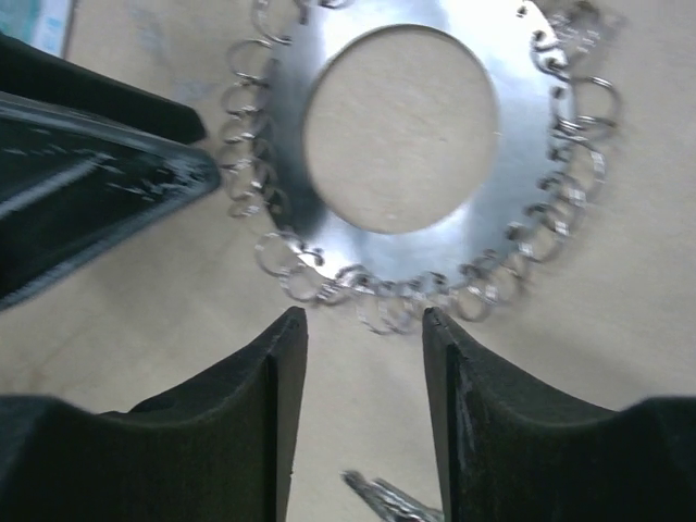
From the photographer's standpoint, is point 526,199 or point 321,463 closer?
point 526,199

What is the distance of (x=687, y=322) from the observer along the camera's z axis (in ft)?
0.539

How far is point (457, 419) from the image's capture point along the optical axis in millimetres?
88

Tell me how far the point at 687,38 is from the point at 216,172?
0.552 feet

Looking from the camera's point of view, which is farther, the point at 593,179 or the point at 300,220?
the point at 300,220

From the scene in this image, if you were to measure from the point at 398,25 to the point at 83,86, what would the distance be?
5.06 inches

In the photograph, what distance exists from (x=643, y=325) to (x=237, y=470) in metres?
0.162

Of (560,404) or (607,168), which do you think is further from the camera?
(607,168)

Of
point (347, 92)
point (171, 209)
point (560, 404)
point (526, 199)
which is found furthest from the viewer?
point (347, 92)

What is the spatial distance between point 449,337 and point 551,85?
11.9cm

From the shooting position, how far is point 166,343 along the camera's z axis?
0.259 metres

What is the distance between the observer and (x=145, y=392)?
26.8cm

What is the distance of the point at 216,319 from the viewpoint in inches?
9.63

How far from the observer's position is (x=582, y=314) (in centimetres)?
17.8

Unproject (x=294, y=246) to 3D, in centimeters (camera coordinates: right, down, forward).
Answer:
(-2.5, -0.7, 22.3)

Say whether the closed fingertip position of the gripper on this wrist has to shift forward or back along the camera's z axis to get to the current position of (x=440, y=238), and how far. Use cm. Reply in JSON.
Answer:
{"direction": "forward", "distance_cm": 4.8}

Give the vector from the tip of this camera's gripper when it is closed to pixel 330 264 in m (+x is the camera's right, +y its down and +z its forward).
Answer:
(-0.013, -0.016, 0.068)

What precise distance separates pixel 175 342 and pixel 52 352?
3.82 inches

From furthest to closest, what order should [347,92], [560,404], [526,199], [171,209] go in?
[347,92] > [526,199] > [171,209] > [560,404]

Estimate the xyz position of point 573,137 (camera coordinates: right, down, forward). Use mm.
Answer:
(85, -47, 175)

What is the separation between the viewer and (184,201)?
156 millimetres

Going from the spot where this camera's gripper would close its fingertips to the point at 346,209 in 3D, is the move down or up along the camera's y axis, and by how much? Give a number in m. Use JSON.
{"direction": "up", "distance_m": 0.041}

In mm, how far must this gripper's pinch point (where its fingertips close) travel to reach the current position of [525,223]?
80

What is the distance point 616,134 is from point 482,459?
0.149m

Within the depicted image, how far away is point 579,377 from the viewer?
0.180m

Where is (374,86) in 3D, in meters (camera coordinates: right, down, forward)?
(0.012, -0.075, 0.204)

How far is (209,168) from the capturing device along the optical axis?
0.508ft
